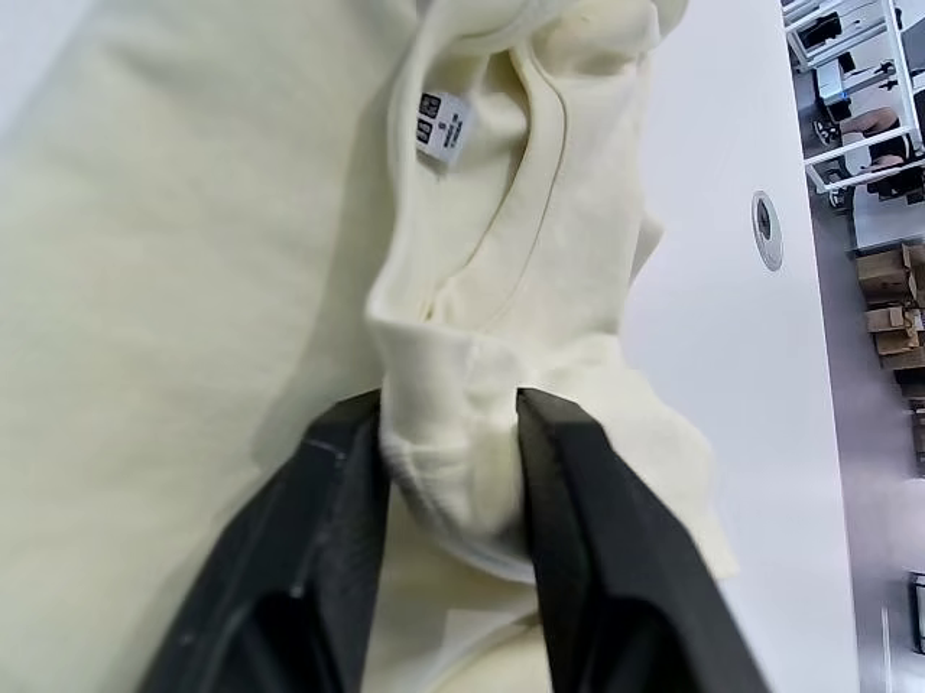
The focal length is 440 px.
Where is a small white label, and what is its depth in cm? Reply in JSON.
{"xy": [444, 116], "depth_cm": 11.1}
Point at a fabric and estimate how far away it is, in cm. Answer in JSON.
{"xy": [213, 176], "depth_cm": 8.7}
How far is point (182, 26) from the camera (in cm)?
8.3
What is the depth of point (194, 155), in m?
0.085
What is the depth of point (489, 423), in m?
0.082
